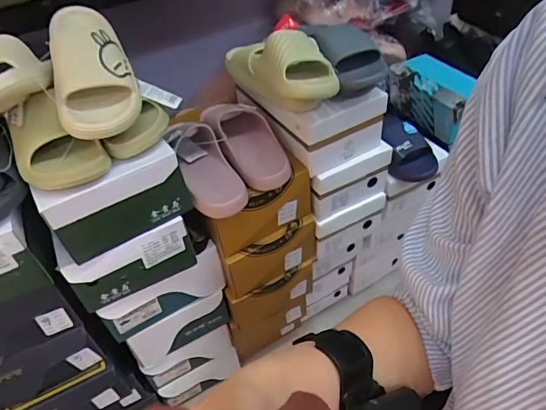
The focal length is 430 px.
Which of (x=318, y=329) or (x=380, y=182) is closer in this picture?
(x=380, y=182)

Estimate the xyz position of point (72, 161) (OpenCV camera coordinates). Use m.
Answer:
(-0.266, -0.057, 0.571)

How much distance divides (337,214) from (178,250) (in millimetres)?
335

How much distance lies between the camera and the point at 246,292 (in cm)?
87.3

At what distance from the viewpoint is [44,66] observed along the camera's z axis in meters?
0.587

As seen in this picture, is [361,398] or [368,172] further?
[368,172]

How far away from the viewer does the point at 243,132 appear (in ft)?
2.743

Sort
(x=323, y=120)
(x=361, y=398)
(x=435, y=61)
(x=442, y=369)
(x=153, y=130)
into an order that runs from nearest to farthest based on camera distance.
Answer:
(x=361, y=398)
(x=442, y=369)
(x=153, y=130)
(x=323, y=120)
(x=435, y=61)

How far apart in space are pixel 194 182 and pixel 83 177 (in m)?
0.202

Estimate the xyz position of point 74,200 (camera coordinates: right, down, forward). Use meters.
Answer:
(-0.259, -0.005, 0.561)

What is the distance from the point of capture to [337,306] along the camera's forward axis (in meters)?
1.239

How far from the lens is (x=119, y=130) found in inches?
22.13

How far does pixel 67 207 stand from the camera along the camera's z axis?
563 millimetres

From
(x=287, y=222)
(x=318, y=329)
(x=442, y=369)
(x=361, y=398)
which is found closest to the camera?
(x=361, y=398)

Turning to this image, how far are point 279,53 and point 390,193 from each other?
40.6 cm

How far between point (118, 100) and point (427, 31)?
990 mm

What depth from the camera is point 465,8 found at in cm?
126.0

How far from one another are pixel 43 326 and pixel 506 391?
660mm

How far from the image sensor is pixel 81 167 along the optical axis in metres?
0.562

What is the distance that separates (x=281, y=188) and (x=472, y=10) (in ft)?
3.103

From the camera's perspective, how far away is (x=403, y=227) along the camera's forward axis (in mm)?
1079

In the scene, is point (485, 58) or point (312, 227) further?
point (485, 58)

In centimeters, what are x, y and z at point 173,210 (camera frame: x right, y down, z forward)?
(-15.6, 0.9, 67.2)
